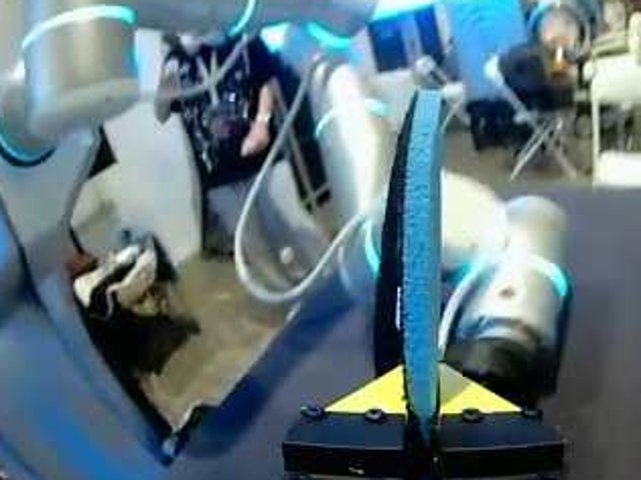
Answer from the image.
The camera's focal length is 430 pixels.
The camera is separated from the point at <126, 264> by 204.6 centimeters.
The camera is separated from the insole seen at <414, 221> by 8.9 centimeters.
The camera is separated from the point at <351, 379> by 50.2 centimeters.
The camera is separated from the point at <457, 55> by 296.5 centimeters.
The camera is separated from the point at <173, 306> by 238.7 centimeters.
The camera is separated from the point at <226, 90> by 166.1 centimeters.
